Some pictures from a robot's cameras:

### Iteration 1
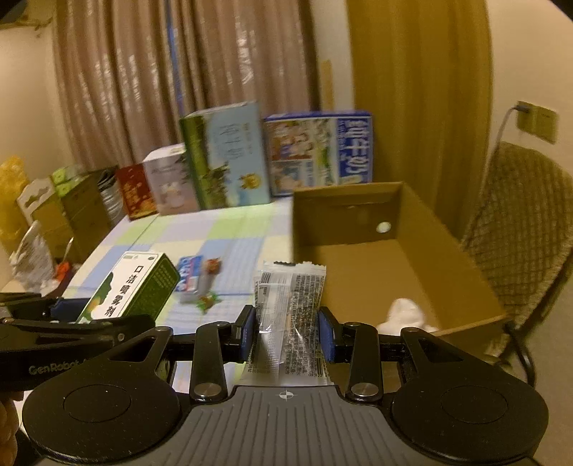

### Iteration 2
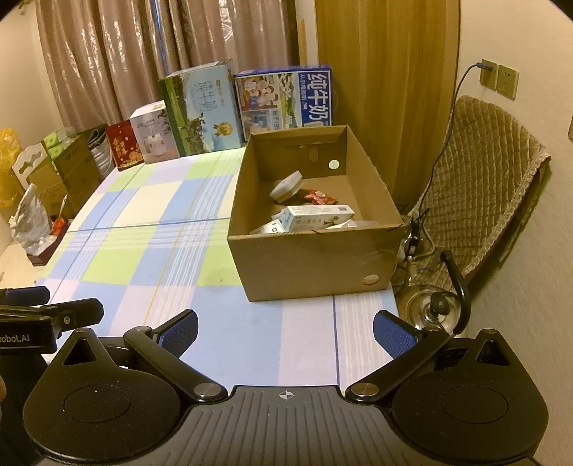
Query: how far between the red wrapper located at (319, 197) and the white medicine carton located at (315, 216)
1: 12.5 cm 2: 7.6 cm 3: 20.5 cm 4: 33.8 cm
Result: 1: 12.5 cm
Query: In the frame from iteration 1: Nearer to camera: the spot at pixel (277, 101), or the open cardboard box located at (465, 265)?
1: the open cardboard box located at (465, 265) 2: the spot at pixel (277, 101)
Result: 1: the open cardboard box located at (465, 265)
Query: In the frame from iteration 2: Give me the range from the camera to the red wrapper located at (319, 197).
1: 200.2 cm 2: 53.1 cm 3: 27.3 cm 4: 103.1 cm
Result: 2: 53.1 cm
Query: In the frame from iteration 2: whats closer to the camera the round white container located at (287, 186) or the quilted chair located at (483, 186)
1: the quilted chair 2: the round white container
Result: 2: the round white container
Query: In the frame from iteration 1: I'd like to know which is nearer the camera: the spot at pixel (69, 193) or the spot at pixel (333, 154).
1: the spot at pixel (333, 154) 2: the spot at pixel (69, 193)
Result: 1: the spot at pixel (333, 154)
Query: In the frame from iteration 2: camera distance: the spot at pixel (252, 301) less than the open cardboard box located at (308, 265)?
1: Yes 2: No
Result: 2: No
